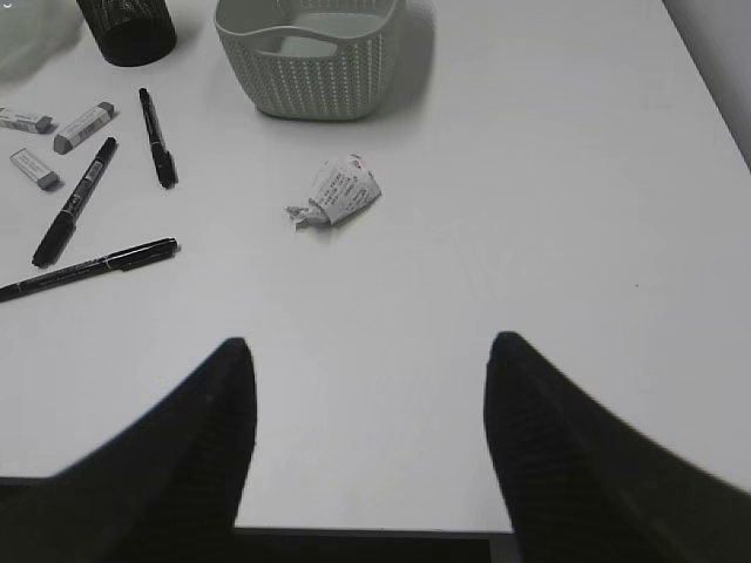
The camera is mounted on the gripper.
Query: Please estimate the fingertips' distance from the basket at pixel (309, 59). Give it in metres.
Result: 0.383 m
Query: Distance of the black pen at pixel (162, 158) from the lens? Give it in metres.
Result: 0.485 m
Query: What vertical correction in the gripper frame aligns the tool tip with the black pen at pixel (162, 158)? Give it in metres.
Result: down: 0.050 m
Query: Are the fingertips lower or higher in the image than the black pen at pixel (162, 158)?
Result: lower
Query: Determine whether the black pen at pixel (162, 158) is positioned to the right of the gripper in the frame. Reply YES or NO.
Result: NO
